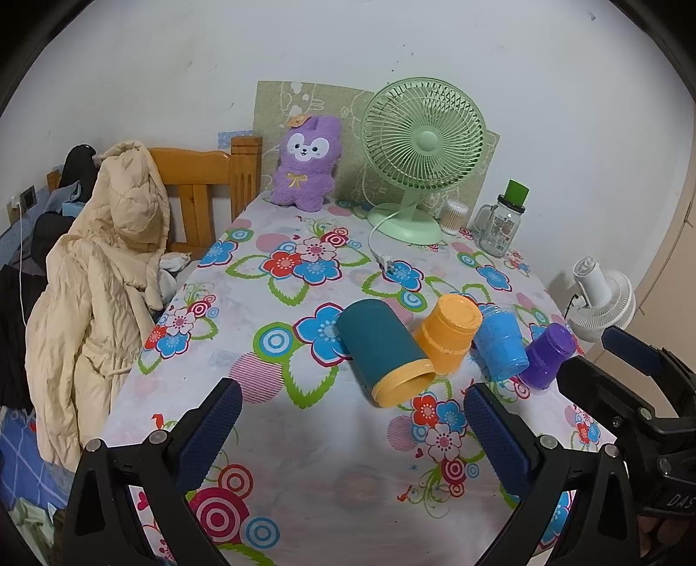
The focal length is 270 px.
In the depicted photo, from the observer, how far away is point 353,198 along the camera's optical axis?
64.7 cm

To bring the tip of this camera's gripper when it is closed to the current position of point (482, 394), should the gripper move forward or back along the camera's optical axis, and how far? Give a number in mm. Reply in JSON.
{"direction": "back", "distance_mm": 34}

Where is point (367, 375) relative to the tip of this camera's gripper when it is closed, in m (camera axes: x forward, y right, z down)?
(0.115, 0.016, 0.033)

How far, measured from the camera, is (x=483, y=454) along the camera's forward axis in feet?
0.74

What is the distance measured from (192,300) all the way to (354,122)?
0.51m

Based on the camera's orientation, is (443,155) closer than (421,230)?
Yes

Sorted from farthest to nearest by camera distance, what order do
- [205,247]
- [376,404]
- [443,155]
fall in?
[205,247] → [443,155] → [376,404]

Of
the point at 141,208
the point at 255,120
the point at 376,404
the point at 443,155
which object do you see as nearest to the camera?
the point at 376,404

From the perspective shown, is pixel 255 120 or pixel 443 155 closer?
pixel 443 155

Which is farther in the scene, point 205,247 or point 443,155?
point 205,247

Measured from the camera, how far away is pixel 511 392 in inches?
11.43

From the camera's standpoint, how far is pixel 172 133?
0.49 meters

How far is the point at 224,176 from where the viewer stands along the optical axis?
0.55 m

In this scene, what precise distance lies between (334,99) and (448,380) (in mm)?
605

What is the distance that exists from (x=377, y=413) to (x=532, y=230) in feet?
2.51

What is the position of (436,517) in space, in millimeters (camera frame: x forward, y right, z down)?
(173, 76, 190)

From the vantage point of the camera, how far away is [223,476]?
0.17 metres

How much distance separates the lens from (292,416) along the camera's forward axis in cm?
23.3

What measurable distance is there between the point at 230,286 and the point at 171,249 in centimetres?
52.2

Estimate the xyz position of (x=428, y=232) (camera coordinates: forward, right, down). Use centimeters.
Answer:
(54.5, 16.7, -15.4)

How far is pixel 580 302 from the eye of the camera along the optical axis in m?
0.64

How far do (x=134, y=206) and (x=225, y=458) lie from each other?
0.56m

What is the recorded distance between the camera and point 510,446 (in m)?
0.07

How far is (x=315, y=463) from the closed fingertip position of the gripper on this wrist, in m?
0.13

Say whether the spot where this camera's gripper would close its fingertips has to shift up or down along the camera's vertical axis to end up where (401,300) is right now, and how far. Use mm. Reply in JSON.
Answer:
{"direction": "up", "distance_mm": 40}

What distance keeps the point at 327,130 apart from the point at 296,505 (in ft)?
2.06

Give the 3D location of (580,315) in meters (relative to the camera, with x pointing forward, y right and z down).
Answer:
(0.653, 0.767, 0.039)
